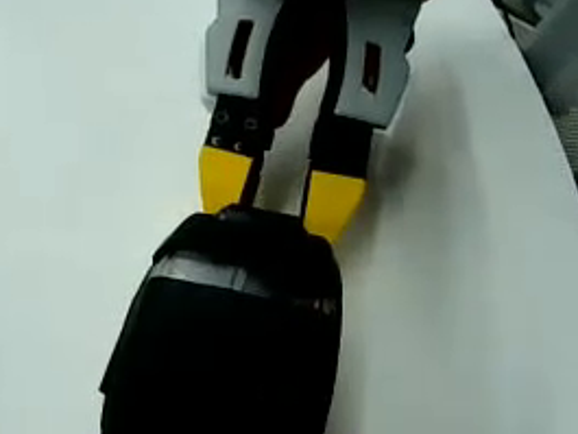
Ranking the surface at (90, 155) and the tape measure at (219, 365) by depth, the farther comes out as the surface at (90, 155).
Ranking the surface at (404, 345) and the surface at (145, 59) by depth, the farther comes out as the surface at (145, 59).
Ranking the surface at (35, 14) and the surface at (374, 14) by depth, the farther comes out as the surface at (35, 14).
Ranking the surface at (393, 40) and the surface at (487, 9) by depth, the farther comes out as the surface at (487, 9).
